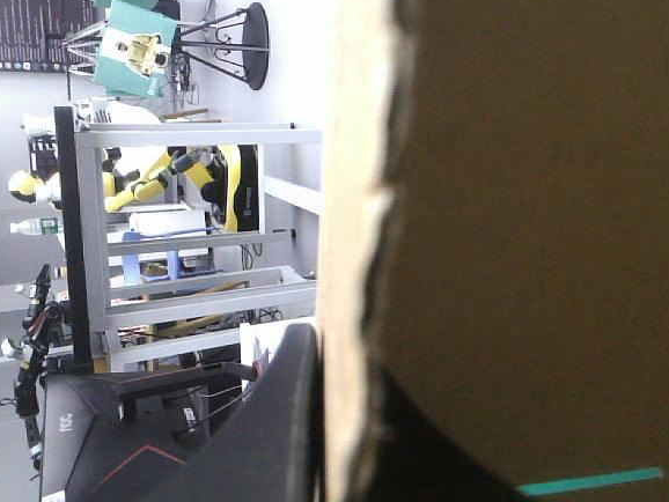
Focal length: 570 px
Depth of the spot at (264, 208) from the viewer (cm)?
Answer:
337 cm, roughly.
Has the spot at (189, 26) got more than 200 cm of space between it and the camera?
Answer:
yes
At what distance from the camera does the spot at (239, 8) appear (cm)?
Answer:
The depth is 361 cm.
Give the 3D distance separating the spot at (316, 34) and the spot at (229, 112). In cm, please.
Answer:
Just about 159 cm.
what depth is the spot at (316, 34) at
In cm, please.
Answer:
Close to 260 cm.
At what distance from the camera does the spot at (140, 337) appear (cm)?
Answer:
I'd estimate 241 cm.
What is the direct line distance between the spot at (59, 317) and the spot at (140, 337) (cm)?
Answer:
It comes to 56 cm.
